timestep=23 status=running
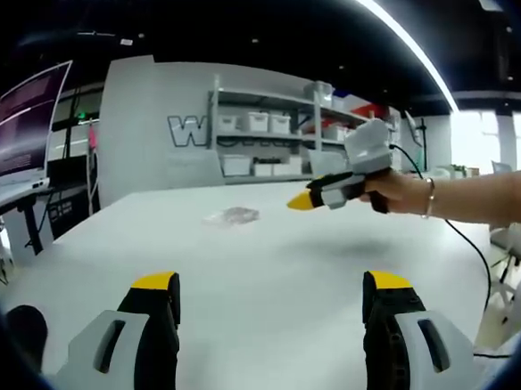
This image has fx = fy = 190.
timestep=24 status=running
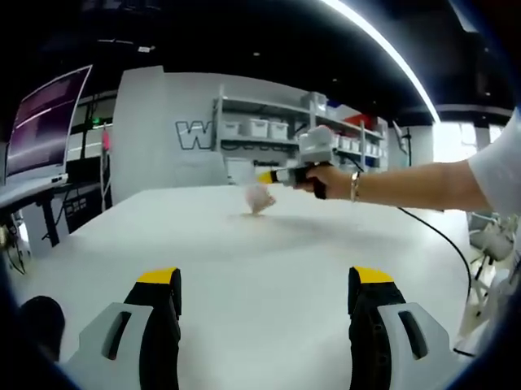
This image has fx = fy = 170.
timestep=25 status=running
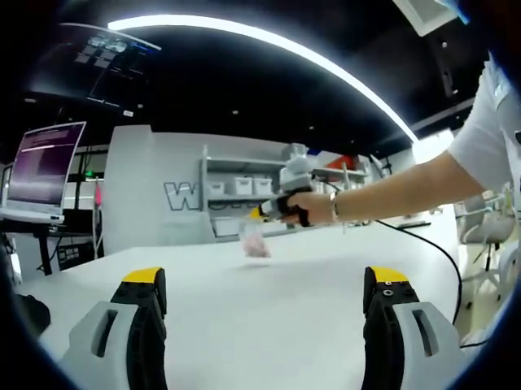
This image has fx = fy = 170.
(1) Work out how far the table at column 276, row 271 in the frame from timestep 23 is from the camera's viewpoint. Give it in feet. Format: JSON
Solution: {"answer_ft": 0.8}
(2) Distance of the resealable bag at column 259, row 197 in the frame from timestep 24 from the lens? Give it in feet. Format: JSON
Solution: {"answer_ft": 1.4}
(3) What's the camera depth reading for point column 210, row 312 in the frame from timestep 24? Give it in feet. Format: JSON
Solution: {"answer_ft": 0.4}
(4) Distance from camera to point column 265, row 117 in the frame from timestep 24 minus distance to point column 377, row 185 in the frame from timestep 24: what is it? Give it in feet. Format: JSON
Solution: {"answer_ft": 8.7}
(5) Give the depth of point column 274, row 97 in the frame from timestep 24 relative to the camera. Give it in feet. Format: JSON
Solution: {"answer_ft": 10.1}
